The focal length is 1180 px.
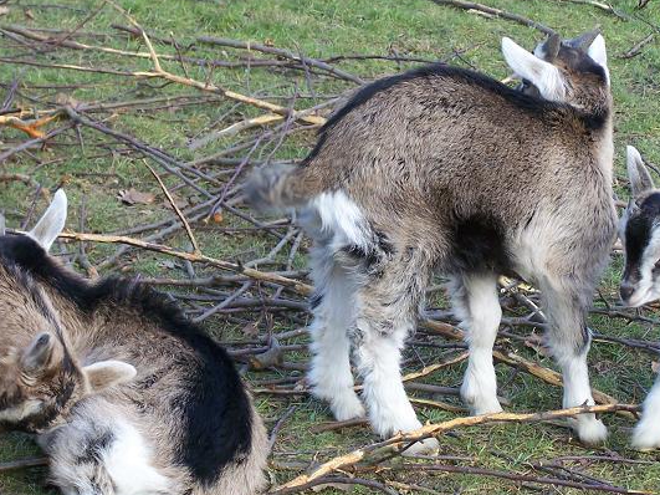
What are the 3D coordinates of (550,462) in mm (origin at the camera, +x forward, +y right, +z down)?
(5954, 1116, 1088)

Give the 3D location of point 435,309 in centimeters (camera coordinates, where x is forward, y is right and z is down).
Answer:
(756, 68, 40)

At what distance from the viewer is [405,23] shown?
11064 mm

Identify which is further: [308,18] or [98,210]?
[308,18]

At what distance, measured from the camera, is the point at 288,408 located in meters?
6.50

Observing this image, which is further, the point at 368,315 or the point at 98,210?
the point at 98,210

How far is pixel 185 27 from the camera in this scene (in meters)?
11.0

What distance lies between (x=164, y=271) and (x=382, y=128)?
7.99 ft

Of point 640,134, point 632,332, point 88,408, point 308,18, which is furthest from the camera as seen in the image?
point 308,18

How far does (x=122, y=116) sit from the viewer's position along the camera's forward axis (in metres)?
9.54

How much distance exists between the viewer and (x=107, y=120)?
9.43m

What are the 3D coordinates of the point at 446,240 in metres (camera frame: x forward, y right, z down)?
(5.93, 0.59, -0.03)

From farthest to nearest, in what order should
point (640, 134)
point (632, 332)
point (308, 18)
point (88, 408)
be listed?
point (308, 18) > point (640, 134) > point (632, 332) > point (88, 408)

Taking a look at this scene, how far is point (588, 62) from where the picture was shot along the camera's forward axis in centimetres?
652

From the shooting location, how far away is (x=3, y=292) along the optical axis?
17.3 feet

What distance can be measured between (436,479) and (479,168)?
1.57 metres

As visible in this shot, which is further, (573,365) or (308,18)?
(308,18)

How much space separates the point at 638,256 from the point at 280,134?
3.67m

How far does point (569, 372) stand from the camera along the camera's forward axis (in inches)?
248

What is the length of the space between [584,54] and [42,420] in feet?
11.7

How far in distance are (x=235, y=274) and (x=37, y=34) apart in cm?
414

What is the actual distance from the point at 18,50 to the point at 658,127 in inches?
219

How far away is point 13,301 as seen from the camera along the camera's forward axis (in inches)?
208
